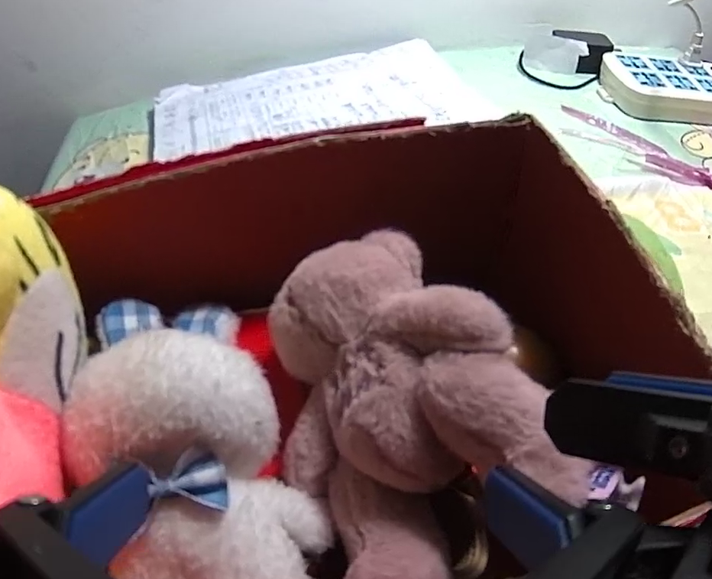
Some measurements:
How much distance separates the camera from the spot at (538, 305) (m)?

0.280 meters.

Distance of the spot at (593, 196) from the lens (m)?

0.208 meters.

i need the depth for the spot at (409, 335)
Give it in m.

0.193 meters.

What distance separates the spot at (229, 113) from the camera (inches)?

19.4 inches.

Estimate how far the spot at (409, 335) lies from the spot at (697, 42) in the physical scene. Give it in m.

0.555 meters.

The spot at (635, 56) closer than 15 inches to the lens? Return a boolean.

False

